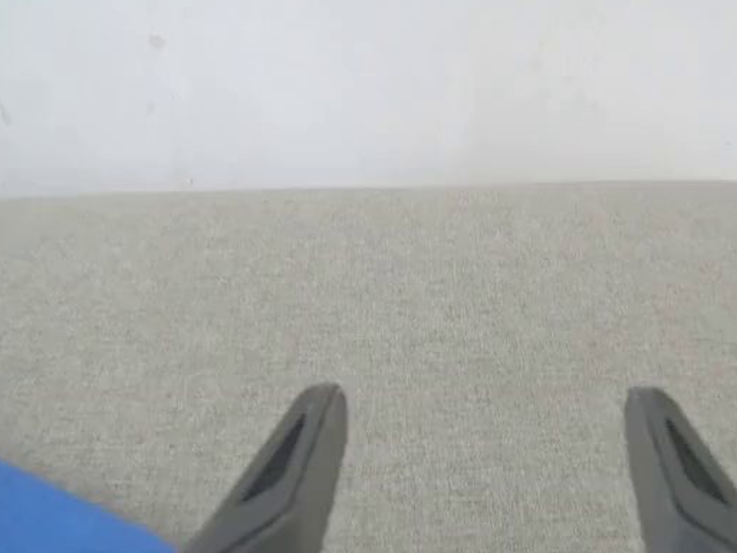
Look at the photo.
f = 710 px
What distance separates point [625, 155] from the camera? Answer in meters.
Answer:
0.569 meters
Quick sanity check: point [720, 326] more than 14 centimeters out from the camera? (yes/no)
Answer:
yes
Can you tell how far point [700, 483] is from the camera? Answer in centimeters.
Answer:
8.3 centimeters
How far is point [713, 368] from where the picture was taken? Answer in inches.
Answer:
11.5 inches
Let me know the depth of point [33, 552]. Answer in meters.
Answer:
0.235 meters
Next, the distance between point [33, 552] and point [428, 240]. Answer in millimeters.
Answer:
226 millimeters
